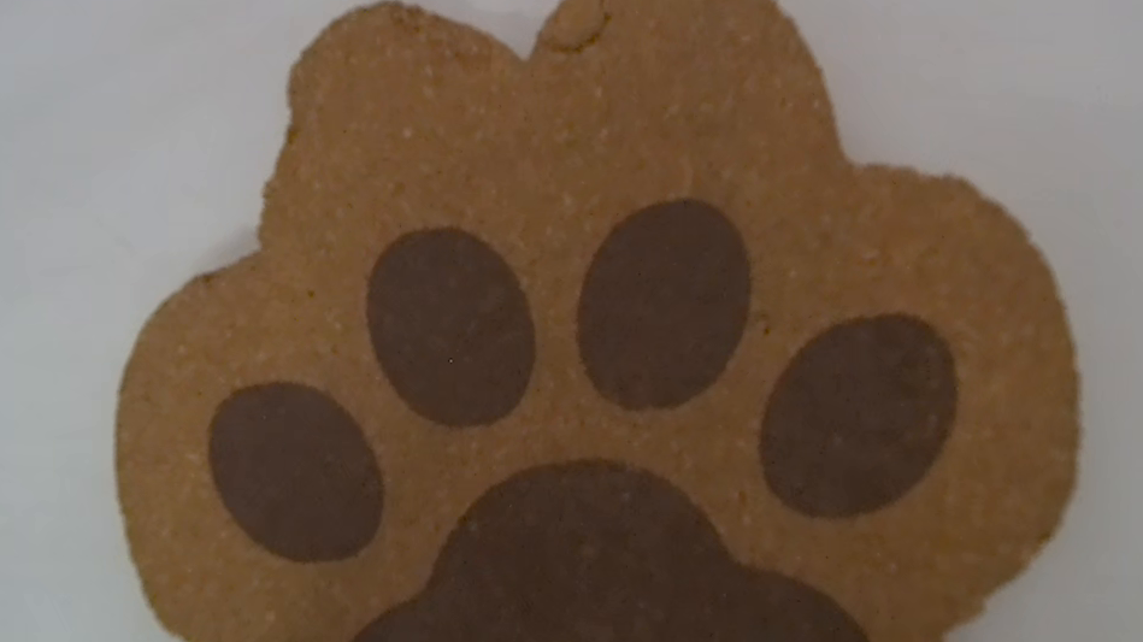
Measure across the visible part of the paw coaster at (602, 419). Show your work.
Physical size ≈ 11.8 cm
Edge pixels: (119, 509), (1074, 477)
Apparent size = √((1074 − 119)² + (509 − 477)²) = 956 px
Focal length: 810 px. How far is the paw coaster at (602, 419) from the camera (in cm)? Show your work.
Depth = focal length × physical size ÷ apparent size = 810 × 11.8 ÷ 956 = 10.0 cm
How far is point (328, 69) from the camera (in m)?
0.104
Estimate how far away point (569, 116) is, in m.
0.100
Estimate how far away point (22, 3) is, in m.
0.115
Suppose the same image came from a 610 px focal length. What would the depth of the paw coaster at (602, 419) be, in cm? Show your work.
Depth = focal length × physical size ÷ apparent size = 610 × 11.8 ÷ 956 = 7.5 cm
